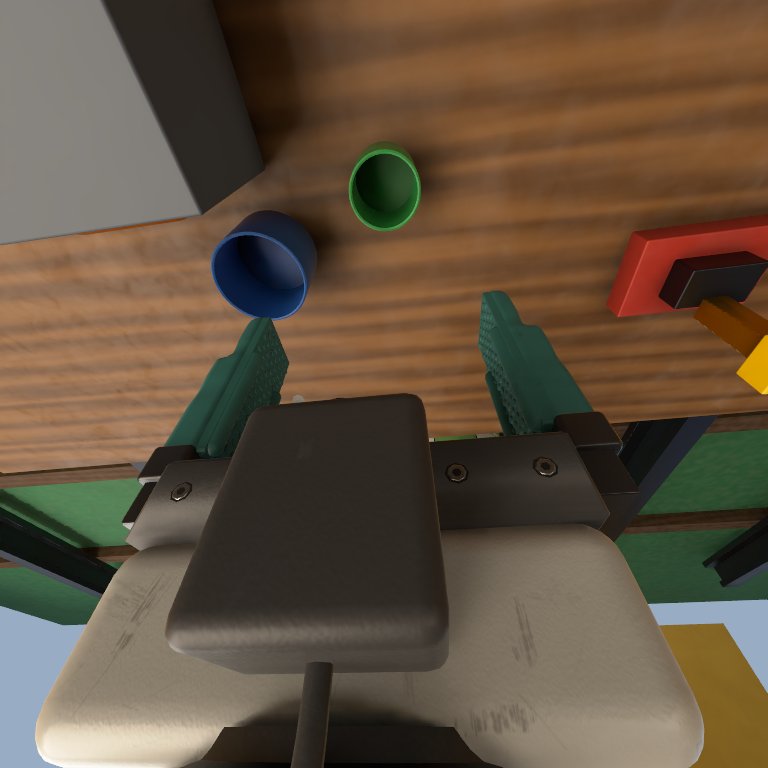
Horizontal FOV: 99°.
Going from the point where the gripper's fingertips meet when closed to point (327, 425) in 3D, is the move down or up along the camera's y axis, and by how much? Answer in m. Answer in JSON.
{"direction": "down", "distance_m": 0.032}

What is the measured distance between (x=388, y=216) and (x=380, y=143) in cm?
5.9

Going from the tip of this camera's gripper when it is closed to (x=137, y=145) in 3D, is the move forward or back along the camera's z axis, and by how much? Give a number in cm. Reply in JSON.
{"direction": "forward", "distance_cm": 2.5}

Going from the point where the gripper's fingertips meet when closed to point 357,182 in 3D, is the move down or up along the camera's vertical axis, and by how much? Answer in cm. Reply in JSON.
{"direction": "up", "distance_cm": 17.1}

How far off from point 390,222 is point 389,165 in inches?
2.13

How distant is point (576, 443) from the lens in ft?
0.260

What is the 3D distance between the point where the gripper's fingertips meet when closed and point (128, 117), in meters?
0.176

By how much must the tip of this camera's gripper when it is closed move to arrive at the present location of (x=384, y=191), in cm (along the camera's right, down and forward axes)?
(0.4, -16.6, 17.0)

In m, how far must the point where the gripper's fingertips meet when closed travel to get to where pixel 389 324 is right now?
0.282

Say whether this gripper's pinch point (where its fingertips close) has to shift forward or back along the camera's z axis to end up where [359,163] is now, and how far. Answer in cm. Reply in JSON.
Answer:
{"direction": "forward", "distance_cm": 11.1}

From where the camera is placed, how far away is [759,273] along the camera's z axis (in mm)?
325

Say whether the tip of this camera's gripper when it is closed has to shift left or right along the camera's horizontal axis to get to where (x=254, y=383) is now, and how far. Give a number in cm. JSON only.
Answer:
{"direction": "left", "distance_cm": 4.8}

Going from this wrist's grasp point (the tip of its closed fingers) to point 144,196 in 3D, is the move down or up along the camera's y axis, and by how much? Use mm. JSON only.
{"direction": "up", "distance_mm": 88}

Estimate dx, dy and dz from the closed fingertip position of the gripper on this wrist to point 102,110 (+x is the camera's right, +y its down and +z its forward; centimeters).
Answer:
(-14.4, -11.7, 1.5)

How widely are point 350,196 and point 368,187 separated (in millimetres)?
54

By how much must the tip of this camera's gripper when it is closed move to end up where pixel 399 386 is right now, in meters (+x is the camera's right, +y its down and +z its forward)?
(0.027, 0.029, 0.352)

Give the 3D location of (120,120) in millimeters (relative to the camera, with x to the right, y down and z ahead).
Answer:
(-140, -140, 174)

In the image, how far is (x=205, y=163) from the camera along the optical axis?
21.4cm

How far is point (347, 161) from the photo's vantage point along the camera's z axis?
0.312 meters

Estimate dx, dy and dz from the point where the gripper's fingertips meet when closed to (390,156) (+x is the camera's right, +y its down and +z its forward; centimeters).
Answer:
(0.9, -18.7, 15.1)
